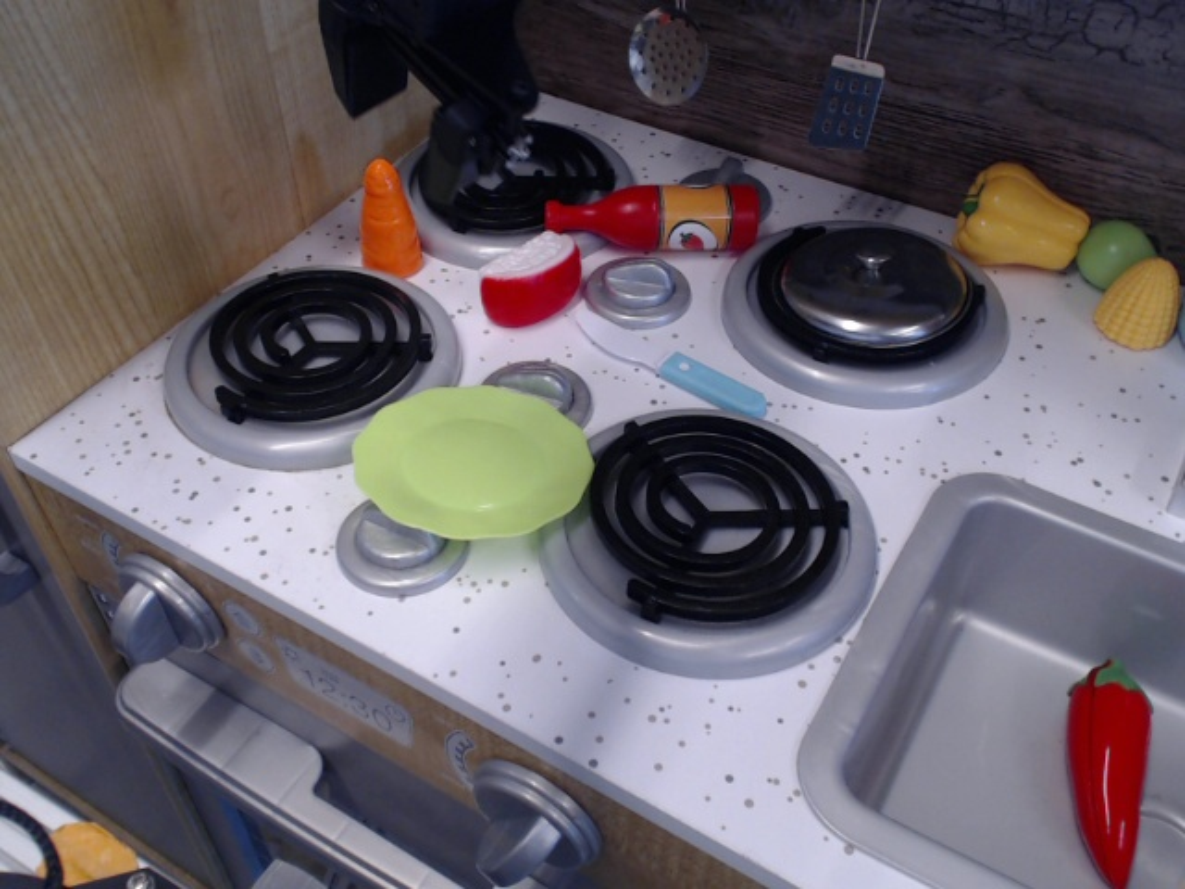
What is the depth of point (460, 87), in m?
0.380
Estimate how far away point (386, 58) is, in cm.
42.4
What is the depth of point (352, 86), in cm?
42.1
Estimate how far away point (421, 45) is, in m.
0.360
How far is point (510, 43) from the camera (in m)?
0.368
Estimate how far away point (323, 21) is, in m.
0.392
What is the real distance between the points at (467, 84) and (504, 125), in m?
0.018
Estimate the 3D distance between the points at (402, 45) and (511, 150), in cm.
5.3
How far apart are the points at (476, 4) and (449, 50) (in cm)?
1.7
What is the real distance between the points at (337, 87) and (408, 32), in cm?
6.8
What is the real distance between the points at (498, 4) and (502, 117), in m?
0.036
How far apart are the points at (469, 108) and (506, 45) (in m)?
0.023
